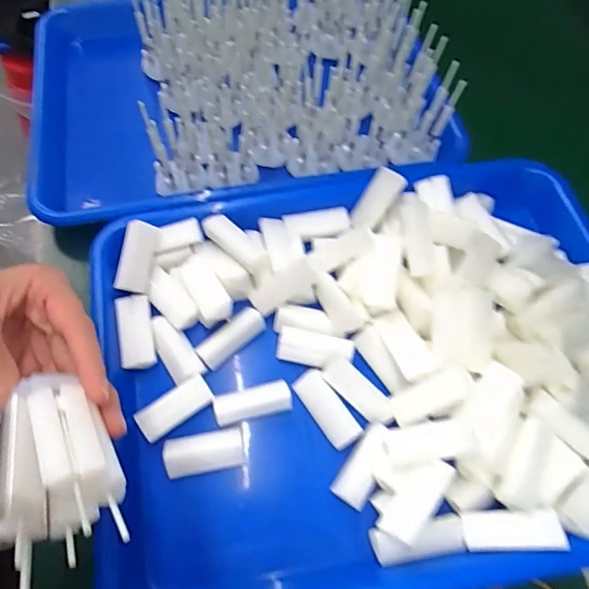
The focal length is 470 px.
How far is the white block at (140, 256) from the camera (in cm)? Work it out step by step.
Edge pixels: (146, 222), (130, 292)
Actual size ≈ 4.8 cm
Size in the image = √((146 − 130)² + (292 − 222)²) = 72 px
Depth = focal length × actual size / size in the image = 470 × 4.8 / 72 = 31.3 cm
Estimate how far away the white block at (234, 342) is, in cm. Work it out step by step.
Edge pixels: (202, 361), (261, 314)
Actual size ≈ 4.8 cm
Size in the image = √((261 − 202)² + (361 − 314)²) = 75 px
Depth = focal length × actual size / size in the image = 470 × 4.8 / 75 = 30.1 cm
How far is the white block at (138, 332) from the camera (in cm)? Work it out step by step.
Edge pixels: (131, 294), (139, 369)
Actual size ≈ 4.7 cm
Size in the image = √((139 − 131)² + (369 − 294)²) = 75 px
Depth = focal length × actual size / size in the image = 470 × 4.7 / 75 = 29.5 cm
